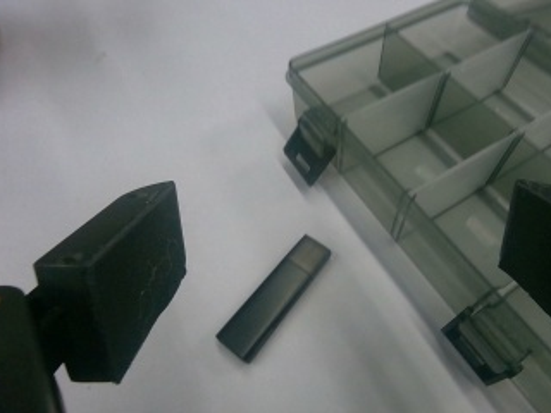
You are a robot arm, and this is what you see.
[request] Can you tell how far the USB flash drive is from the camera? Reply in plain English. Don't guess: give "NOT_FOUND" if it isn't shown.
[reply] The camera sees the USB flash drive at a depth of 16.0 cm.
